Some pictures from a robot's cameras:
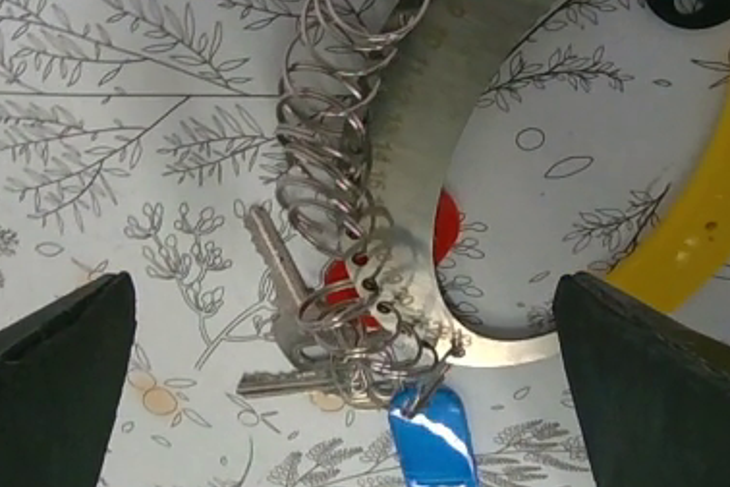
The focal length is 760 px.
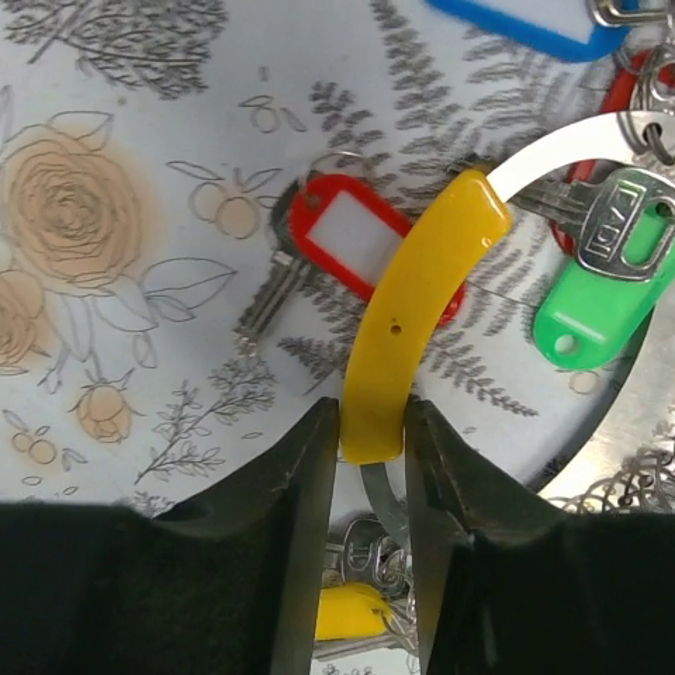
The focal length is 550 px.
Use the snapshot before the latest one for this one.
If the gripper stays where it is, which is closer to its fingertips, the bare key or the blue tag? The bare key
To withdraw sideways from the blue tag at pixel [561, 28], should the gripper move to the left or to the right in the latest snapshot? Left
